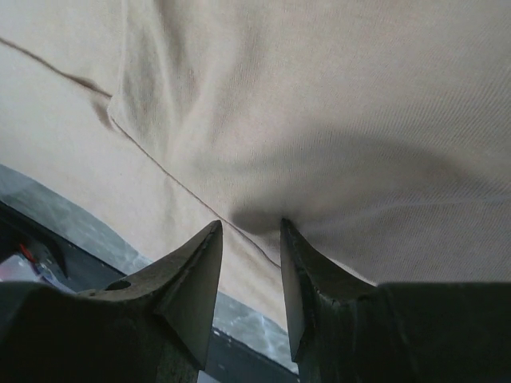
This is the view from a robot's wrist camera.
Query: How far should the hand move laterally to line up with the tan cloth at 352,119 in mm? Answer in JSON. Use signs: + is right.
Result: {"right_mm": 37}
